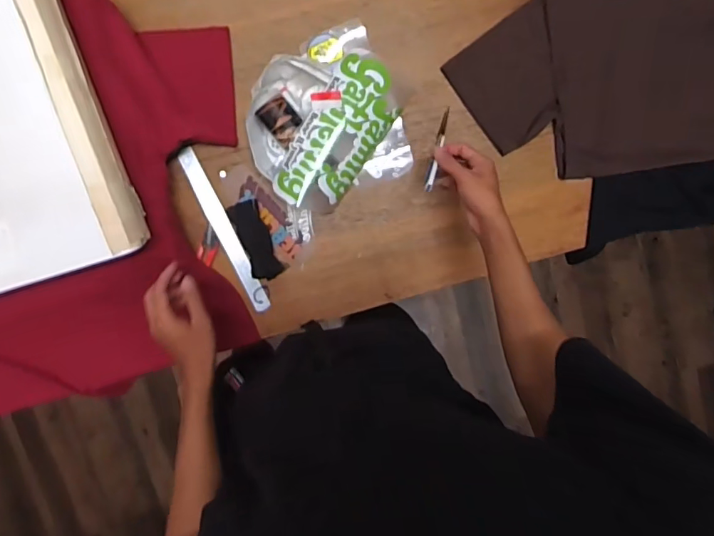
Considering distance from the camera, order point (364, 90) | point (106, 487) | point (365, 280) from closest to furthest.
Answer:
point (364, 90) < point (365, 280) < point (106, 487)

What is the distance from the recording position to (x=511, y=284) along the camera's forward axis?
597 mm

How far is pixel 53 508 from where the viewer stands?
1687mm

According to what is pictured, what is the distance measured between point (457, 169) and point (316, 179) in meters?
0.206

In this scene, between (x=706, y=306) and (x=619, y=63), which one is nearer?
(x=619, y=63)

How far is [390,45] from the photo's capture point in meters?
0.744

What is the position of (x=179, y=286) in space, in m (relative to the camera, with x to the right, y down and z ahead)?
(-0.234, 0.025, 0.632)

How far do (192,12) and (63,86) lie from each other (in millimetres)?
245

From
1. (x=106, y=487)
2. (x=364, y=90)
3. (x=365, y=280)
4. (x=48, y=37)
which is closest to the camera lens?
(x=48, y=37)

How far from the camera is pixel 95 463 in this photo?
1.640 meters

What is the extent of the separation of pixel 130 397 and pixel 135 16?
50.26 inches

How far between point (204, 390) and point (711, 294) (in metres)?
1.803

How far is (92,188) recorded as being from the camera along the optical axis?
1.945 feet

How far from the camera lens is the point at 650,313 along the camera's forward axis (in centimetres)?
168.9

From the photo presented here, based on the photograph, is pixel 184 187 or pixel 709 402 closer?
pixel 184 187

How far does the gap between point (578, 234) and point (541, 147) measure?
15.7cm

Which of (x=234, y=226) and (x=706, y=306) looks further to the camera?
(x=706, y=306)

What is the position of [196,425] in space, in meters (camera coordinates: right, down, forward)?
(-0.196, 0.192, 0.582)

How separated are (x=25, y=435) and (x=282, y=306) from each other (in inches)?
54.30

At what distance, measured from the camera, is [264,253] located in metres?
0.772

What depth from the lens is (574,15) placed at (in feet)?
2.390

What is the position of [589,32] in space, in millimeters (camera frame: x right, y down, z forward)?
(357, -361, 731)

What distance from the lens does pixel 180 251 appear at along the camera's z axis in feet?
2.338
